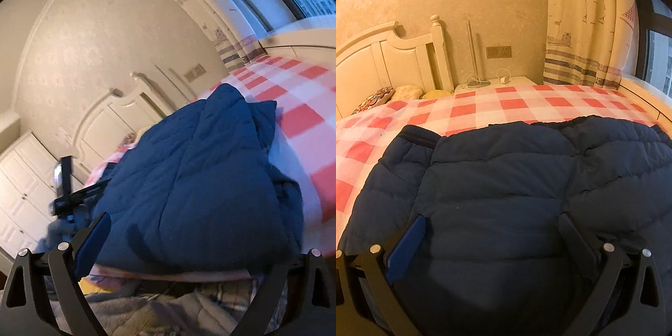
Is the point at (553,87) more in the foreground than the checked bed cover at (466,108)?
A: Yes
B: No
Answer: B
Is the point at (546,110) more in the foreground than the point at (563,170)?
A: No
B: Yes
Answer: A
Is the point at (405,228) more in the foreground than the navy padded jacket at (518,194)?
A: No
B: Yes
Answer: B
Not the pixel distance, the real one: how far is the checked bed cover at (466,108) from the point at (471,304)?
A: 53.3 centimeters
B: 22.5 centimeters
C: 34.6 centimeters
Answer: C
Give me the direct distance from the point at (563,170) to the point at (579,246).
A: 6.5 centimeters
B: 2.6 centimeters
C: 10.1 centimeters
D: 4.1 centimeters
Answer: A
